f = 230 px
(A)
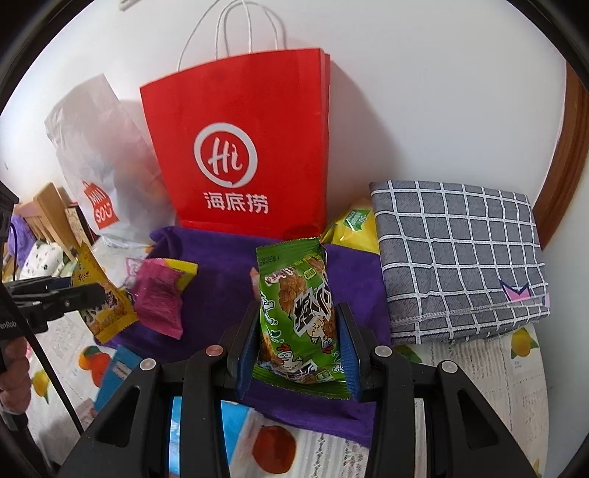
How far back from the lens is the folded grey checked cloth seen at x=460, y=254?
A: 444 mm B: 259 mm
B: 259 mm
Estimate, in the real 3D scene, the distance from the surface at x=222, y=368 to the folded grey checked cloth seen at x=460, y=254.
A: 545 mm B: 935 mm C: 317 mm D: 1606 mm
C: 317 mm
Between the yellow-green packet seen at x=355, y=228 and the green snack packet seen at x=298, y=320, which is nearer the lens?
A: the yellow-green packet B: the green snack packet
B: the green snack packet
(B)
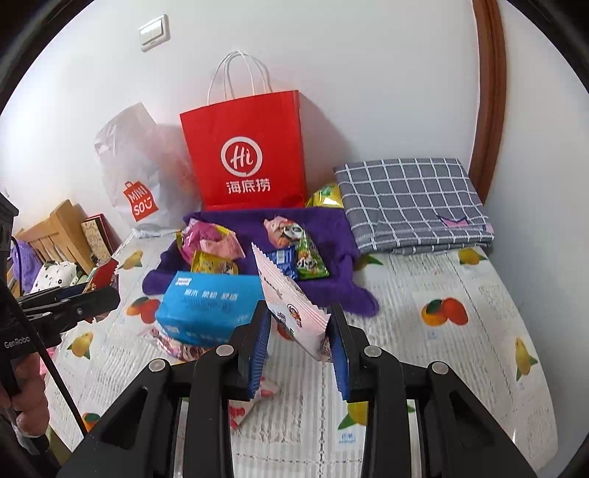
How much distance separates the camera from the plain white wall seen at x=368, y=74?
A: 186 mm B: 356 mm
B: 356 mm
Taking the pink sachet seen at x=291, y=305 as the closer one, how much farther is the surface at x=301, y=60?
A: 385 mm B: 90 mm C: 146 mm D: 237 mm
D: 237 mm
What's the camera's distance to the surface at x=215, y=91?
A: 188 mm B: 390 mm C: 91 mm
B: 390 mm
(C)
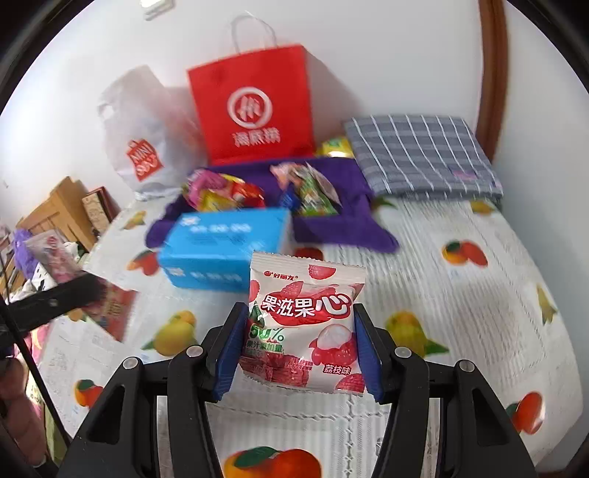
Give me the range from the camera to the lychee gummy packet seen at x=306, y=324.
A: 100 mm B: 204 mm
A: 100 mm
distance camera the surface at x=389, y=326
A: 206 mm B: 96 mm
A: 206 mm
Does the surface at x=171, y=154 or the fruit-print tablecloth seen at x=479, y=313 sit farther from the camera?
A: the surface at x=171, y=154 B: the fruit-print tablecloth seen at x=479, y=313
A: the surface at x=171, y=154
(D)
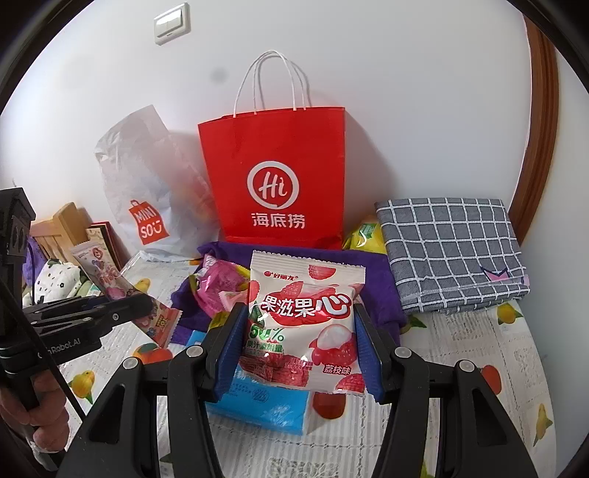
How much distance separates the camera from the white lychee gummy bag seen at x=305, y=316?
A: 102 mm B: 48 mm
A: 102 mm
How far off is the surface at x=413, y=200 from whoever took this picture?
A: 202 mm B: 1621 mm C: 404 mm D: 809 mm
C: 404 mm
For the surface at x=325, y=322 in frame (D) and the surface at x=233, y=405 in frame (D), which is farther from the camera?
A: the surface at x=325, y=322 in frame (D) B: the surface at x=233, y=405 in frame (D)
B: the surface at x=233, y=405 in frame (D)
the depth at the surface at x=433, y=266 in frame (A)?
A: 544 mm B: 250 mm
B: 250 mm
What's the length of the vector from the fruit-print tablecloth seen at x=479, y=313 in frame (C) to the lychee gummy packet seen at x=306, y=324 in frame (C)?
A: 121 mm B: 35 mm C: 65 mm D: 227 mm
D: 227 mm
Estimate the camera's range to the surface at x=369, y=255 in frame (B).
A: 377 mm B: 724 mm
A: 377 mm
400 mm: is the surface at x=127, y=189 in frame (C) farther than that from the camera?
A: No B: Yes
B: Yes
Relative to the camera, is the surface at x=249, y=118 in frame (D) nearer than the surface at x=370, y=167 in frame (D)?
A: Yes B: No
A: Yes
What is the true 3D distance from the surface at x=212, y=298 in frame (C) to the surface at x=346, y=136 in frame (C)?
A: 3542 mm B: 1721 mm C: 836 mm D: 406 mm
D: 406 mm
